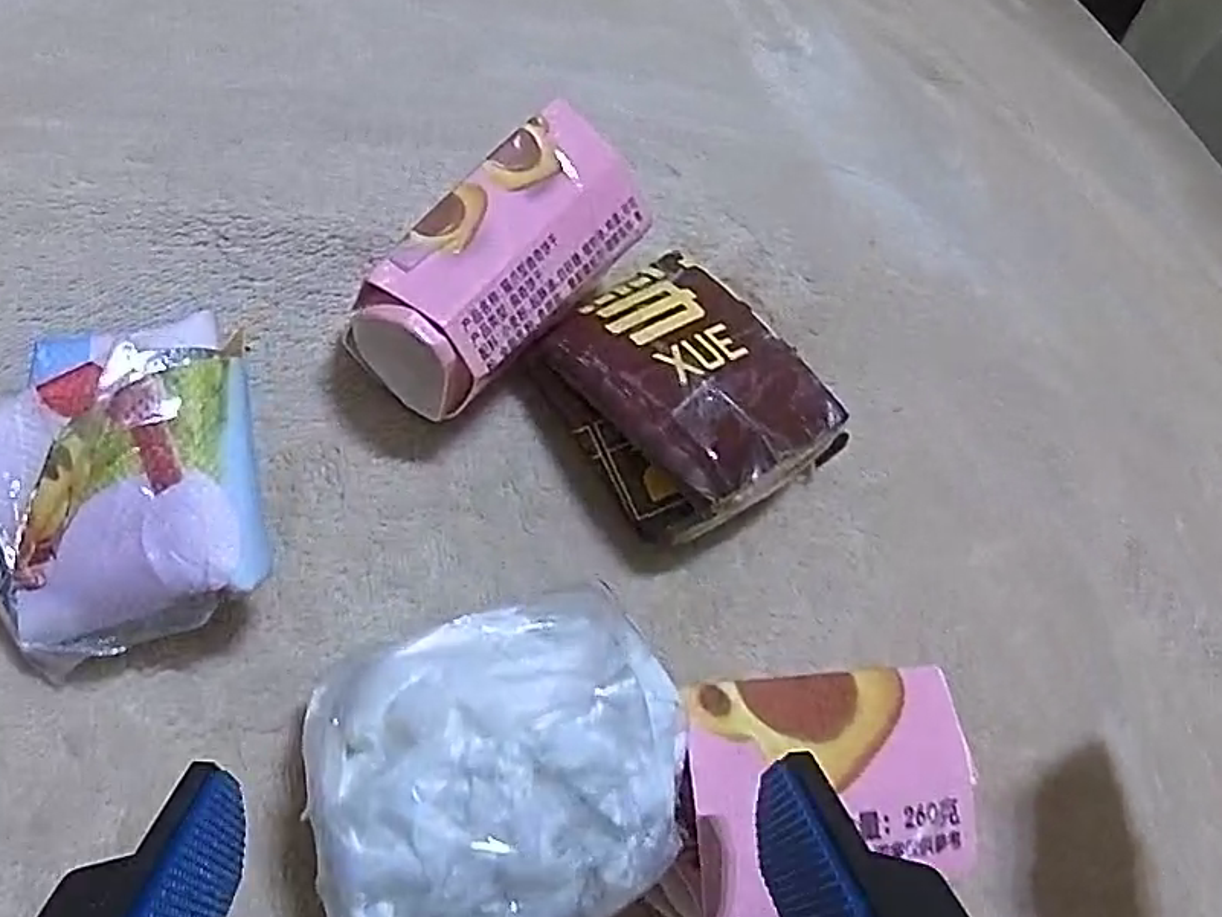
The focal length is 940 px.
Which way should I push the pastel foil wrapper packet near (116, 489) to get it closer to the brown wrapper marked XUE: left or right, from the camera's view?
right
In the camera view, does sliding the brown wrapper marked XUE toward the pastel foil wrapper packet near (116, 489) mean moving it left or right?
left
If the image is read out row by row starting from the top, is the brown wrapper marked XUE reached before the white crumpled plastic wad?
yes
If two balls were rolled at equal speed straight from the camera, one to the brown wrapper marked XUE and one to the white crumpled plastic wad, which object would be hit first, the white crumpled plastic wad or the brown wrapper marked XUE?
the white crumpled plastic wad
